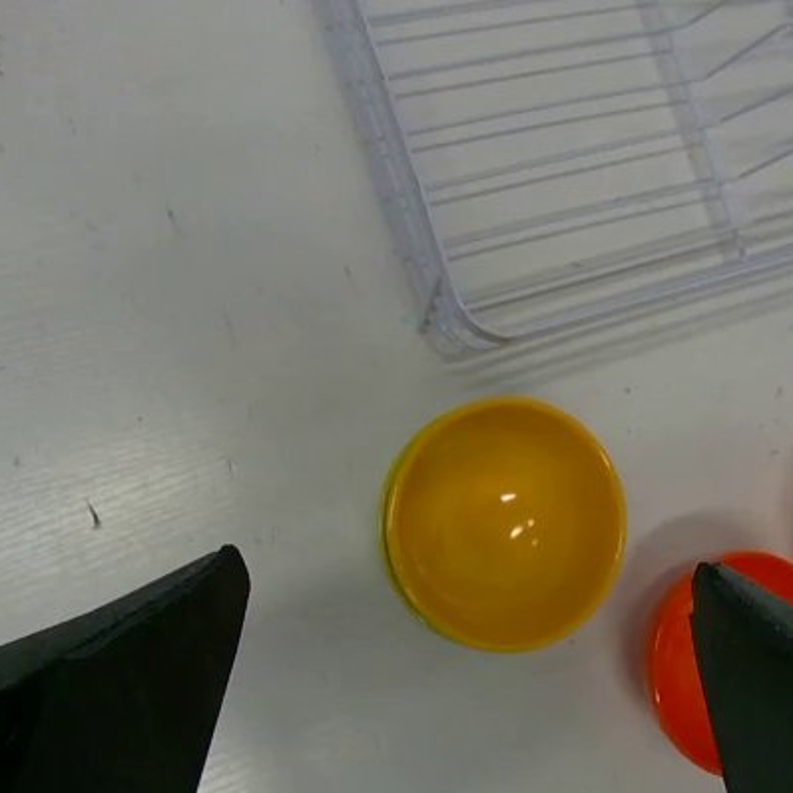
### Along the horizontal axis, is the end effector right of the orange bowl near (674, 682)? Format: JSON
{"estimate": false}

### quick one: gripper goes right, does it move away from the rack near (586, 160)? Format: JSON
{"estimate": false}

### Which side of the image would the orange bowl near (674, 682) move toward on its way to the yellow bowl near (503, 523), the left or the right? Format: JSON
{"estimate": "left"}

